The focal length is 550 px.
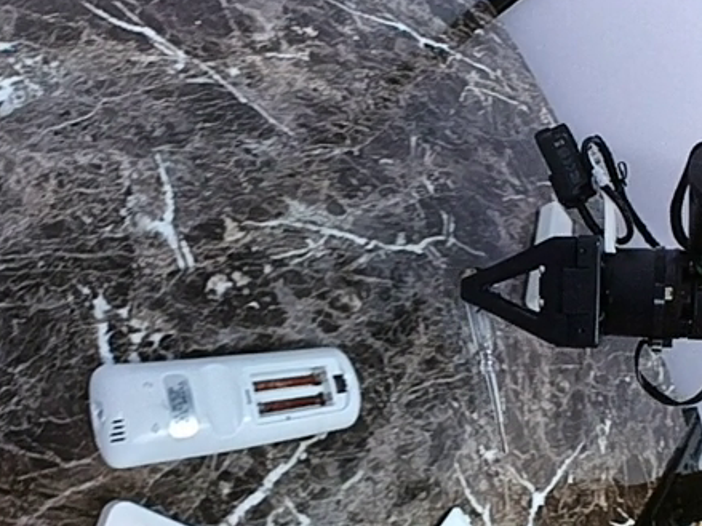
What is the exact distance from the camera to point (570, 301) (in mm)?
306

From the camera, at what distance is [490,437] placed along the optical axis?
373 mm

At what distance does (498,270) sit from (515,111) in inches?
13.99

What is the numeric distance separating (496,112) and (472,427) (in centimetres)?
37.9

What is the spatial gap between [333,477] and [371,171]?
0.224m

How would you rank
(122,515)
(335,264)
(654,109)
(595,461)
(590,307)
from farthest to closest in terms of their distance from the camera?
1. (654,109)
2. (595,461)
3. (335,264)
4. (590,307)
5. (122,515)

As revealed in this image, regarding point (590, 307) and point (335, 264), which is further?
point (335, 264)

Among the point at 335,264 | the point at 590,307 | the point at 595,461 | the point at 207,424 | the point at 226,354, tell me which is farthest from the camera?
the point at 595,461

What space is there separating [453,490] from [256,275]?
18.6 cm

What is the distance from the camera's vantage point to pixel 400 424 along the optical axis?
1.069 ft

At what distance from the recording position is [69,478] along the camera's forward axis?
7.78 inches

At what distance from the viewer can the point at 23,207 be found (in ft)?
0.756

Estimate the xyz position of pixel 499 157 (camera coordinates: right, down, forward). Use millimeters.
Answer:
(155, -111, 555)

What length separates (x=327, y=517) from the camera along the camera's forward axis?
26.8 cm

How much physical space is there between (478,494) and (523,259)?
161 millimetres

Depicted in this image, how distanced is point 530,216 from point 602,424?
0.223 meters

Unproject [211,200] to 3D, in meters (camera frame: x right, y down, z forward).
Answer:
(-0.079, -0.036, 0.304)

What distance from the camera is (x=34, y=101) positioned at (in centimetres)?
25.2

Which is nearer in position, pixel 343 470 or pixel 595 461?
pixel 343 470

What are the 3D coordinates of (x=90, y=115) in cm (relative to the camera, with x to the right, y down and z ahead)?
(-14.3, -8.2, 27.3)

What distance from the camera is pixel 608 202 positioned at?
1.110ft

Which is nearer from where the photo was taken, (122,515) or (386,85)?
(122,515)

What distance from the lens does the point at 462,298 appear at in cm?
37.9
